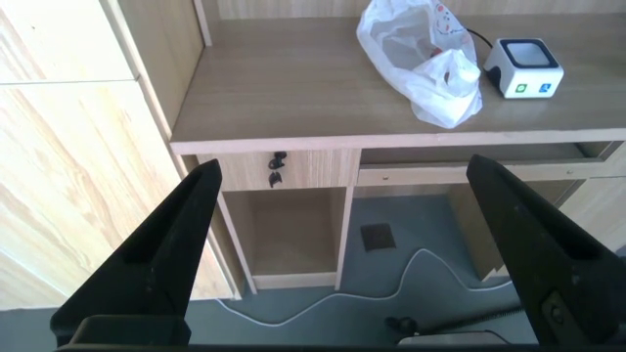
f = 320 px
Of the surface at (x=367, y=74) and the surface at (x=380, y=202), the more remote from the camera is the surface at (x=380, y=202).
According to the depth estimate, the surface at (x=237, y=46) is 72.0 centimeters from the camera.
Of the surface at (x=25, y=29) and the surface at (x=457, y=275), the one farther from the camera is the surface at (x=457, y=275).
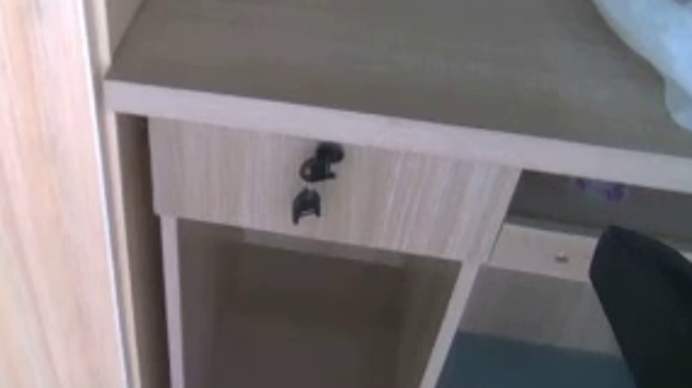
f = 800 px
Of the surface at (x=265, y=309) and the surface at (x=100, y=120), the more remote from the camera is the surface at (x=265, y=309).
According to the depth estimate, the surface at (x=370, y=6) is 71.5 centimeters from the camera.
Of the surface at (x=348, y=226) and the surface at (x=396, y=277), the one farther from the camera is the surface at (x=396, y=277).
